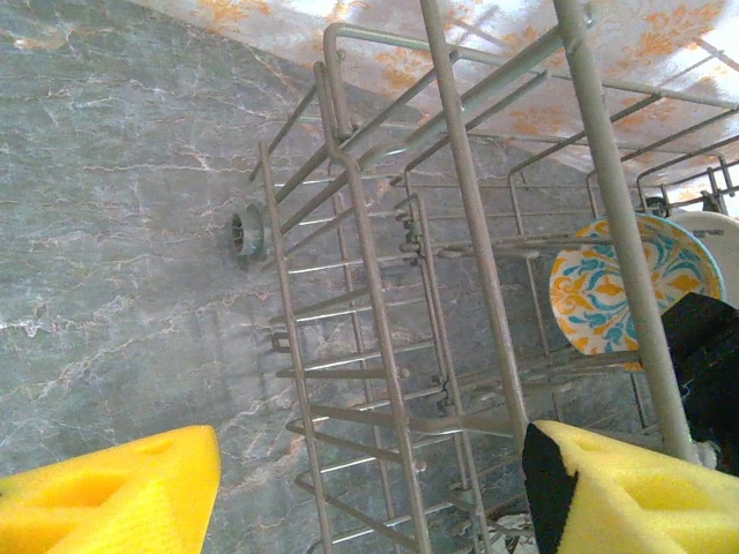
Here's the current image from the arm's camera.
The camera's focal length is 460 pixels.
Prompt: How much further along its pointing direction must the tool tip go to reach the level of the patterned bowl at pixel (586, 285) (m)? Leave out the unit.
Response: 0.283

Prompt: Does the patterned bowl at pixel (586, 285) sit on the left-hand side of the gripper in this picture?
Response: no

